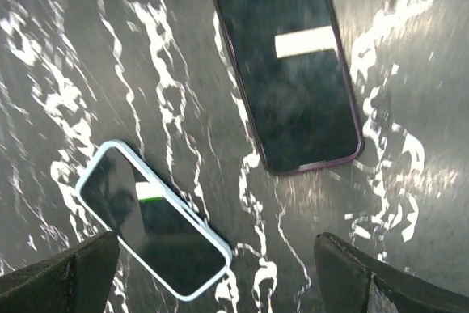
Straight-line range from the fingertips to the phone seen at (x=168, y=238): 175 mm.
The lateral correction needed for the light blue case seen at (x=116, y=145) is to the left.
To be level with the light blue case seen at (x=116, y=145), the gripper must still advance 150 mm.
